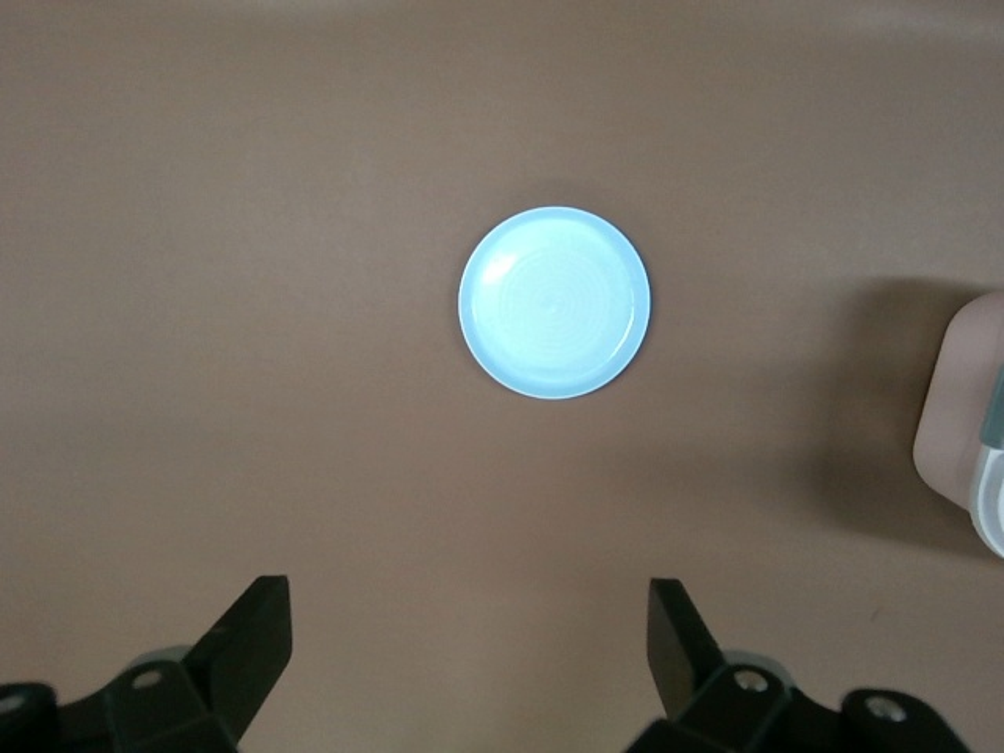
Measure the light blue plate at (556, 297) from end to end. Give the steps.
Real size ≈ 18.4 cm
Edges: (553, 207), (553, 397)
Size in pixels = 397 − 207 = 190 px
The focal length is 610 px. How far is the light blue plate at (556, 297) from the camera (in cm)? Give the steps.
Depth = focal length × real size ÷ size in pixels = 610 × 18.4 ÷ 190 = 59.1 cm
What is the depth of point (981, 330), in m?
0.51
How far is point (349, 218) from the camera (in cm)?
61.5
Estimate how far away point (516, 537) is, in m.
0.64
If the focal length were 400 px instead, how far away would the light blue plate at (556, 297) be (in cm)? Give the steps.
Depth = focal length × real size ÷ size in pixels = 400 × 18.4 ÷ 190 = 38.7 cm
